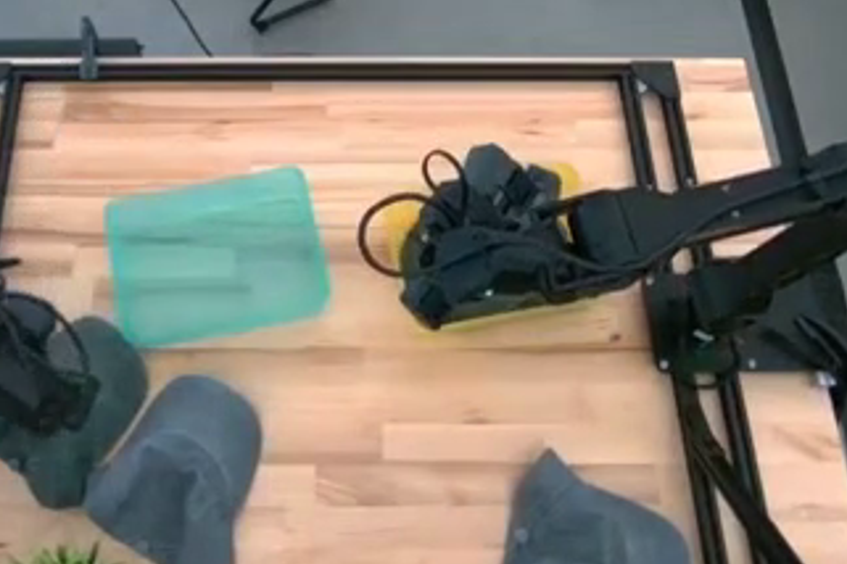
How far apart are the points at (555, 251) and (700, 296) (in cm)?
32.6
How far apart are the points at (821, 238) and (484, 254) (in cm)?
34.0
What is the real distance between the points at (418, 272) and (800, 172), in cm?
32.9
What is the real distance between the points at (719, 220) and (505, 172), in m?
0.212
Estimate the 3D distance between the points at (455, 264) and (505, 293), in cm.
4.8
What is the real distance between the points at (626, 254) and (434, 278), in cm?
19.0
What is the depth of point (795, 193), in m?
0.650
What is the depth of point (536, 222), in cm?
70.4
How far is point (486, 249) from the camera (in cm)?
67.4
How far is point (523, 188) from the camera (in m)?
0.830
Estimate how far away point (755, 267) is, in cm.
85.1
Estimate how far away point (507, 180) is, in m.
0.817
